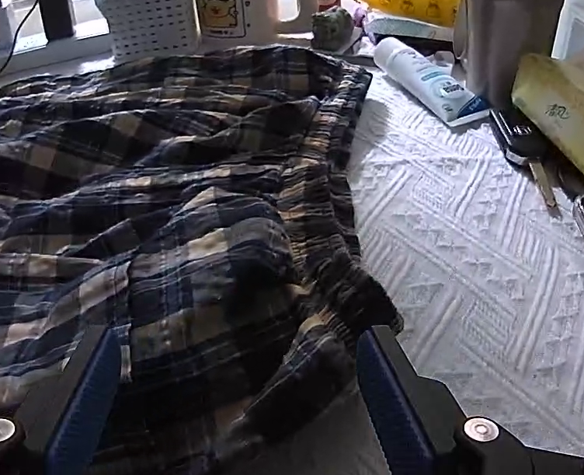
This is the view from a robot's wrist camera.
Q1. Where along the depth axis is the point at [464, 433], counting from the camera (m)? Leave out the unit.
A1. 0.079

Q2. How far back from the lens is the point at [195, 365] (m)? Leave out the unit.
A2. 0.156

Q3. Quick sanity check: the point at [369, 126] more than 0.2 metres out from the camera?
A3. yes

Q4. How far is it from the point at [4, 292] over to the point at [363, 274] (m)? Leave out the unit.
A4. 0.172

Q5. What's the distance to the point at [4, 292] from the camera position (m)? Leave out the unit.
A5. 0.205

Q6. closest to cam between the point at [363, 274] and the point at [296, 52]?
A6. point at [363, 274]

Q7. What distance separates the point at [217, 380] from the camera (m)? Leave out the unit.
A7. 0.157

